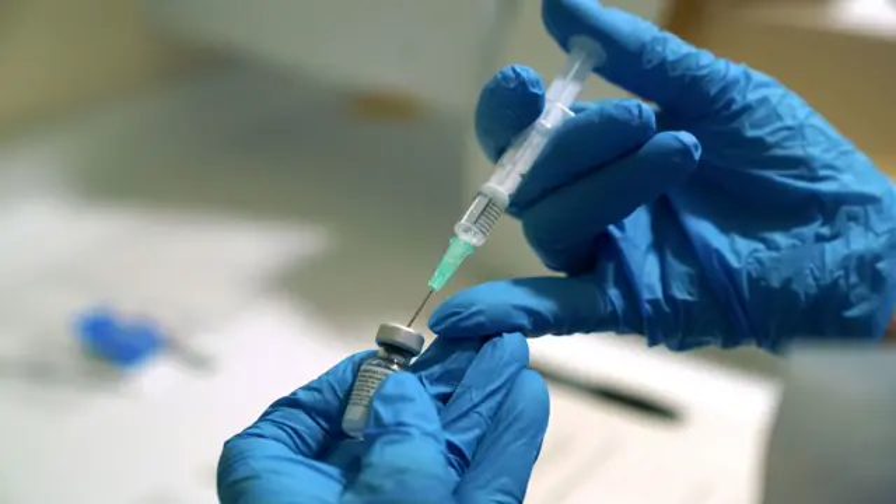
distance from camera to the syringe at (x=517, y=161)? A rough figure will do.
~41 centimetres.

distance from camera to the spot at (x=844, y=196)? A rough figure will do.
~44 centimetres.

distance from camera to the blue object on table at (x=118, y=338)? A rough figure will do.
~58 centimetres.

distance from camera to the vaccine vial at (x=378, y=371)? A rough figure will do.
~38 centimetres.

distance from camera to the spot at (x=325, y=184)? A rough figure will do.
~71 centimetres.

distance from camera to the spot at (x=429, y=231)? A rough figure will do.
~67 centimetres.

